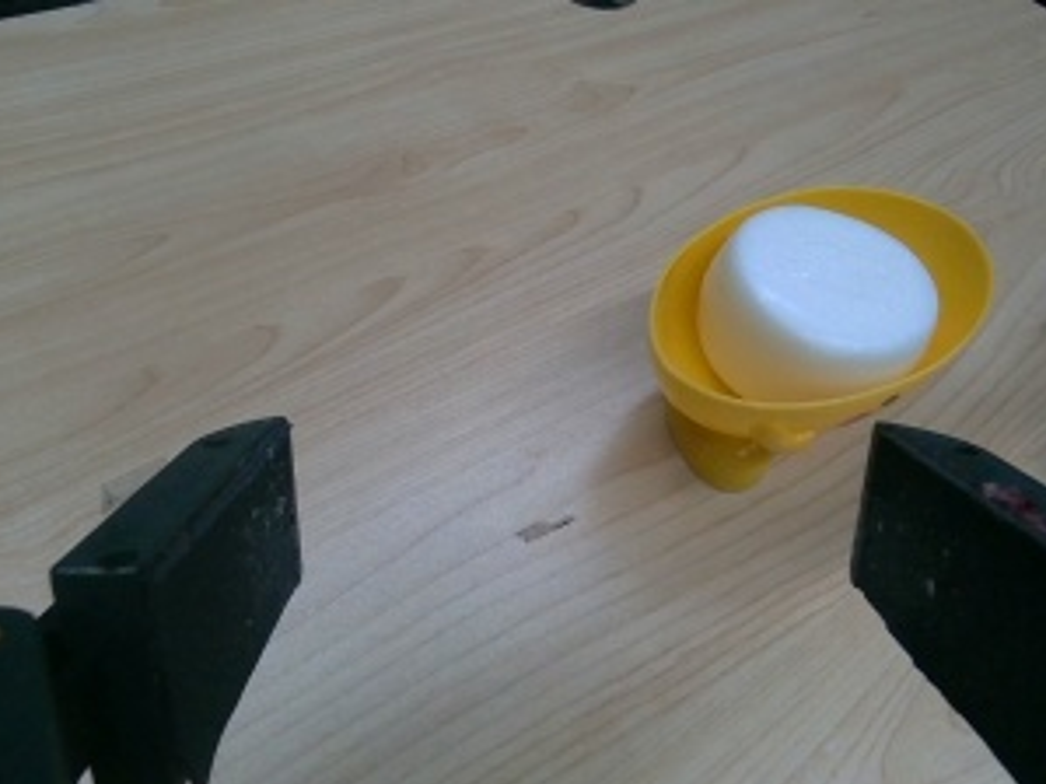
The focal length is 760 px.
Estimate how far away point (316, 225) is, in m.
0.299
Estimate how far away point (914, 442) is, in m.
0.087
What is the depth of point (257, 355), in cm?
26.1
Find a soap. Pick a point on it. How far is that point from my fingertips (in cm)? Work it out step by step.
Where the fingertips would meet: at (568, 471), depth: about 11.4 cm
Soap: at (820, 302), depth: about 21.0 cm
Forward = object depth - fingertip depth = 21.0 - 11.4 = 9.6 cm
Right of the fingertips: about 7.8 cm
Down from the fingertips: about -4.0 cm
Distance = sqrt(forward^2 + right^2 + down^2) = sqrt(9.6^2 + 7.8^2 + (-4.0)^2) = 13.0 cm
